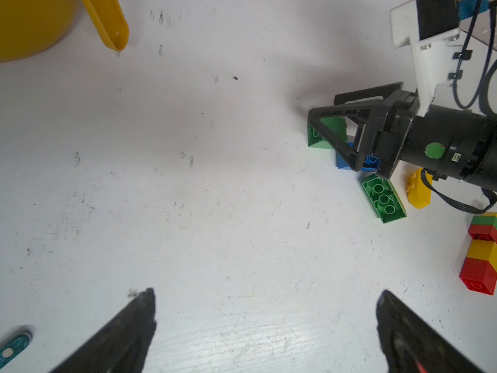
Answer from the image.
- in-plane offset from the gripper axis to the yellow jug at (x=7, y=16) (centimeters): left by 18 and up by 11
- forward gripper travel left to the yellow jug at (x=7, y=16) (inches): 5
